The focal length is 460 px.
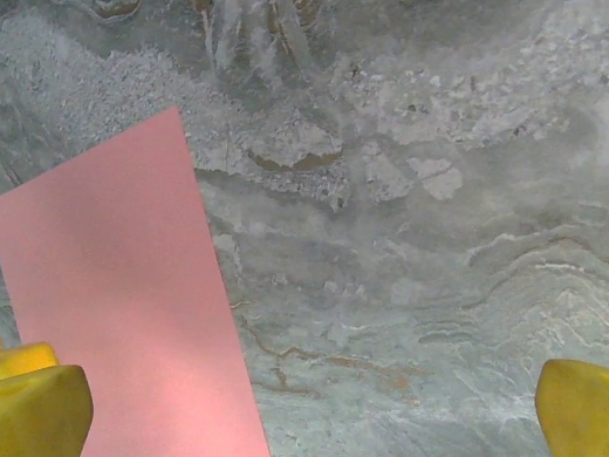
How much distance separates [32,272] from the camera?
11.10 inches

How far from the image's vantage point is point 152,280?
0.716 ft

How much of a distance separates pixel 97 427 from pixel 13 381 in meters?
0.217

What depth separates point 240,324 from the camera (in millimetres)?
192

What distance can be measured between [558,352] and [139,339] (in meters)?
0.188

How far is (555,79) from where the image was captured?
0.114m

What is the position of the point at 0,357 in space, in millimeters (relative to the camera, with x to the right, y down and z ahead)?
(-117, 50, 177)

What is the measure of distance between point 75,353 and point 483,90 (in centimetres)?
26.0

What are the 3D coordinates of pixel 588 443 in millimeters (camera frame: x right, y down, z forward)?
(49, 37, 80)

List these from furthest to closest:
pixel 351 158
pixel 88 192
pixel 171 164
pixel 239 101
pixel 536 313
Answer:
1. pixel 88 192
2. pixel 171 164
3. pixel 239 101
4. pixel 351 158
5. pixel 536 313

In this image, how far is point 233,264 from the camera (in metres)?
0.188

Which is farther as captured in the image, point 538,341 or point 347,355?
point 347,355

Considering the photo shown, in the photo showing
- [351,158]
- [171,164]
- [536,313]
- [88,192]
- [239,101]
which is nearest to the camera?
[536,313]

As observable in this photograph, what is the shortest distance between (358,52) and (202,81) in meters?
0.069

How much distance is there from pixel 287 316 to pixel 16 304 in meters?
0.220

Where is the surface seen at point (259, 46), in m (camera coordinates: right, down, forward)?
(-0.016, -0.065, 0.161)

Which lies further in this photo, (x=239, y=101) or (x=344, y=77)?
(x=239, y=101)

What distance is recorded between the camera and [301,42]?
0.152 metres

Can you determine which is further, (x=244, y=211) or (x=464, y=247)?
(x=244, y=211)

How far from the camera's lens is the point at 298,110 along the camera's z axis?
0.157 metres

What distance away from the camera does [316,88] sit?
15.2 cm

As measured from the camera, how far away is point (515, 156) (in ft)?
0.403

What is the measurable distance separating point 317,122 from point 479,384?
0.098 metres
